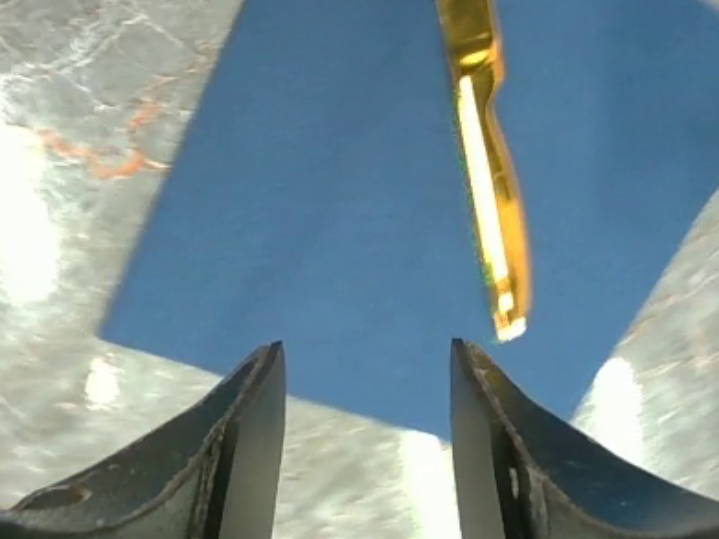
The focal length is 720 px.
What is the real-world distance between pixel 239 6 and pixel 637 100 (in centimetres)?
15.1

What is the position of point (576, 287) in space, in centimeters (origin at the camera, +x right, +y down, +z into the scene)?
(8.9, 0.8, 29.5)

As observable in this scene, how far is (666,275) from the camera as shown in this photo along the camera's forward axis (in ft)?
1.01

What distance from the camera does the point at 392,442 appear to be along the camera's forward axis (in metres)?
0.30

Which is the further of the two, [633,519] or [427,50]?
[427,50]

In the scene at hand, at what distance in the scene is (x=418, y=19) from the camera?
23.5cm

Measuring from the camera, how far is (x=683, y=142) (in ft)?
0.93

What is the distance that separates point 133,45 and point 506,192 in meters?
0.14

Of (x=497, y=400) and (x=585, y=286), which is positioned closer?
(x=497, y=400)

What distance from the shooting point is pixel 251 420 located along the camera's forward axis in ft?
0.35

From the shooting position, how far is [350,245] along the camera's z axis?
25.9cm

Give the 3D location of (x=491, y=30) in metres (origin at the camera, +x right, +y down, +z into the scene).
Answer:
(0.044, -0.080, 0.239)

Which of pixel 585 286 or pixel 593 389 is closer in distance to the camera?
pixel 585 286

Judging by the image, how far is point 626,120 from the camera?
27.2 centimetres

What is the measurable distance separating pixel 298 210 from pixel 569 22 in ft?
0.38

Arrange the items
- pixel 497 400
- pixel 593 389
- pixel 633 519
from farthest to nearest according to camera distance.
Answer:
pixel 593 389, pixel 497 400, pixel 633 519

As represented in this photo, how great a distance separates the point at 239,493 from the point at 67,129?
0.16 m

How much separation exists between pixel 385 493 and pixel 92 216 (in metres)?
0.17

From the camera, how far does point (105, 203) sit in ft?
0.76

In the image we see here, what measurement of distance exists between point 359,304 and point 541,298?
78mm

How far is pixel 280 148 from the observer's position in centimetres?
23.9

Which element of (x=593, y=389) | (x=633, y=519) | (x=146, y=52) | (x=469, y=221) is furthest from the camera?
(x=593, y=389)

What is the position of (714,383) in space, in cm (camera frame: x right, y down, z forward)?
(17.1, 5.5, 34.2)
